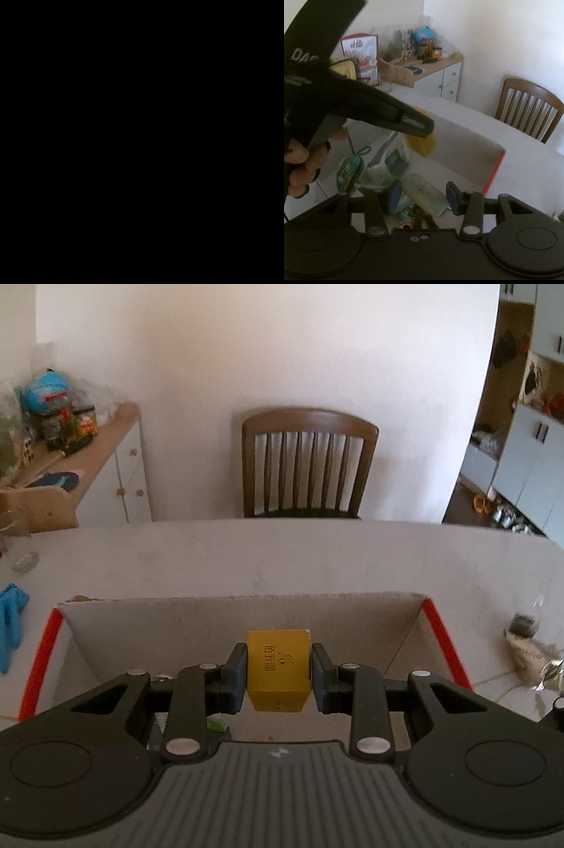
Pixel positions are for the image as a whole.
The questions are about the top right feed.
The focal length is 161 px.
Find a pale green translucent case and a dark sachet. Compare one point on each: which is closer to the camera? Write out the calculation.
Pale green translucent case: at (426, 192), depth ≈ 13.2 cm
Dark sachet: at (397, 161), depth ≈ 29.7 cm
Compare the depths: 13.2 < 29.7
Answer: pale green translucent case
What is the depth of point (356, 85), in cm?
7.8
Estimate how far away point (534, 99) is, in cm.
81.8
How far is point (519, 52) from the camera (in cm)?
73.5
